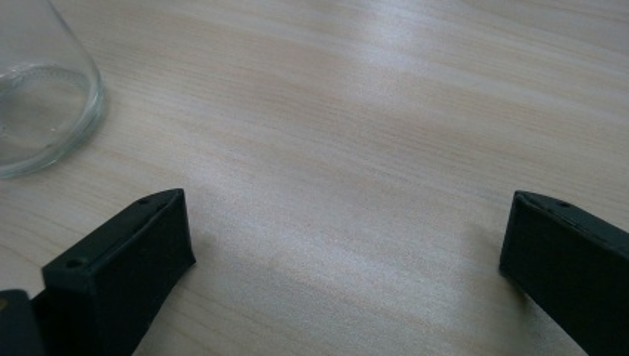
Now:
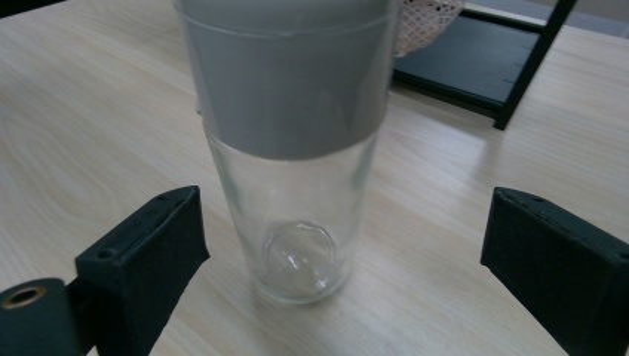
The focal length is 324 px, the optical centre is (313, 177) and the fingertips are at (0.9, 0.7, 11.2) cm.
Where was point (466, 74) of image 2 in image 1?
out of view
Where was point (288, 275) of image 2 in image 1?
[4, 145]
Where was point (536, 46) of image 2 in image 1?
out of view
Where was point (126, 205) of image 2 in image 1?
out of view
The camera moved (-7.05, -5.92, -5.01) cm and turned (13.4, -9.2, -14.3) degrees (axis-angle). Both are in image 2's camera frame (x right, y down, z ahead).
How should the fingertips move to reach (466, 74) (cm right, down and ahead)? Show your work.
Match in image 1: out of view, so can't triangulate
Depth ≈ 31.5 cm
Right of the camera ≈ 15.0 cm
Down from the camera ≈ -10.1 cm
From the fingertips = (right, down, depth) - fingertips = (15.0, -10.1, 31.5) - (0.9, 0.7, 11.2) = (14.1, -10.8, 20.3) cm
Between the fingers? no
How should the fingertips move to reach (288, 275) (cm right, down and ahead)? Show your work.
Match in image 1: (4, 145)
Lens distortion: small
With the camera's turn undone = (4, 145) rotated by (-13.4, 9.2, 14.3) degrees = (101, 160)
Disparity in x = 101 - 288 = -187 px
Pixels from centre = 101 - 313 = -212 px
Depth = (focal length * move right - pixels from centre * move ahead) / disparity = (324 * (-7.05) - (-212) * (-5.01)) / (-187) = (-2284.2 - 1062.12) / (-187) = -3346.32 / (-187) = 17.9 cm
Right of the camera = (x - centre x) * depth / focal length = (288 - 313) * 17.9 / 324 = -1.4 cm
Down from the camera = (y - centre y) * depth / focal length = (275 - 177) * 17.9 / 324 = 5.4 cm
From the fingertips = (right, down, depth) - fingertips = (-1.4, 5.4, 17.9) - (0.9, 0.7, 11.2) = (-2.3, 4.7, 6.7) cm
Between the fingers? no
